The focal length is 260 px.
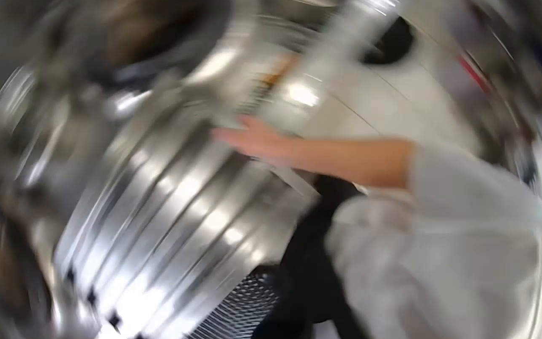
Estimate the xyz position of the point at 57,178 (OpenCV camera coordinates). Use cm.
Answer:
(-62.5, 1.3, 57.8)

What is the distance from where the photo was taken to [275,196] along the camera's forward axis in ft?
1.68

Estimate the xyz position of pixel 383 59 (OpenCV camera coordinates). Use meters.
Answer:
(0.675, -0.673, 1.379)

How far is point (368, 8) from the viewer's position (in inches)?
23.44

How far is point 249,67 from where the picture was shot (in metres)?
0.60

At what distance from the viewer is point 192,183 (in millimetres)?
487

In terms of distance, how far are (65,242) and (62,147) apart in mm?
260

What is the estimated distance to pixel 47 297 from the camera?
18.97 inches

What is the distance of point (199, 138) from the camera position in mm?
493

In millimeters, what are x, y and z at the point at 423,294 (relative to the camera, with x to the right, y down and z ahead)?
(92, 72, 124)

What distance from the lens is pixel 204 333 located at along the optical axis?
128.3cm

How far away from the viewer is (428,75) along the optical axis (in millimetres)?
1291

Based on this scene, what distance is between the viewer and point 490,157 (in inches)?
43.28
